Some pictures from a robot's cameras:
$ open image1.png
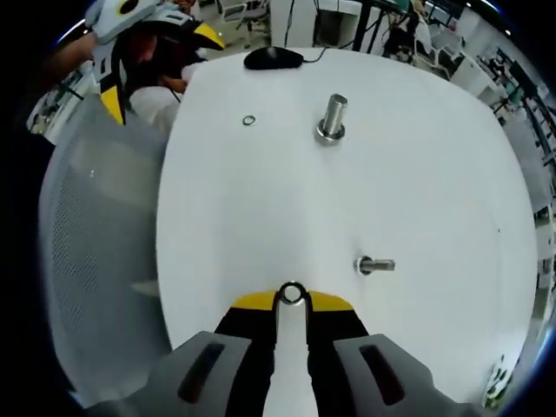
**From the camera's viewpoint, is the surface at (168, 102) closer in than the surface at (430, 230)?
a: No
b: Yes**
a

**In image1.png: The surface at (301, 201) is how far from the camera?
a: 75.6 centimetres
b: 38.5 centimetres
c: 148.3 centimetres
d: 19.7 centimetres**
d

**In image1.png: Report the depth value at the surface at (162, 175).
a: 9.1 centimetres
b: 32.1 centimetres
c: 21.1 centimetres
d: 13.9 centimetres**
c

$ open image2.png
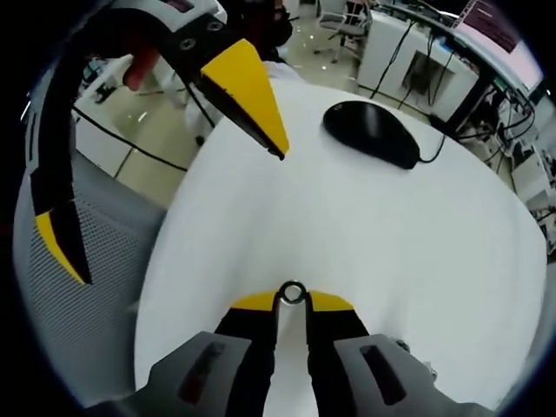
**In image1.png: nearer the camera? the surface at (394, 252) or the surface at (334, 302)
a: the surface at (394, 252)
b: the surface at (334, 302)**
b

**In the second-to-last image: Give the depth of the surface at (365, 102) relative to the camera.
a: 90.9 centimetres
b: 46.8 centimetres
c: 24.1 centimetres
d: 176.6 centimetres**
c

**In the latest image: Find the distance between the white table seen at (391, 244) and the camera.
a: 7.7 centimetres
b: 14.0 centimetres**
b

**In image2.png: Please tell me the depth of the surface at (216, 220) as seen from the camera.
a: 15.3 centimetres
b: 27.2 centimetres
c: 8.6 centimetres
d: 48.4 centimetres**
a

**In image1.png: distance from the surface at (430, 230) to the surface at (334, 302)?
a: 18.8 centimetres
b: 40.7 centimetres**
a

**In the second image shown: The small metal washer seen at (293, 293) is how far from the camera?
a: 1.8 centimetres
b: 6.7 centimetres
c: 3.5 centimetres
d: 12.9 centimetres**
d

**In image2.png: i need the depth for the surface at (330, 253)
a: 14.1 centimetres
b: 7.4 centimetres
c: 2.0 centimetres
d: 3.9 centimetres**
a

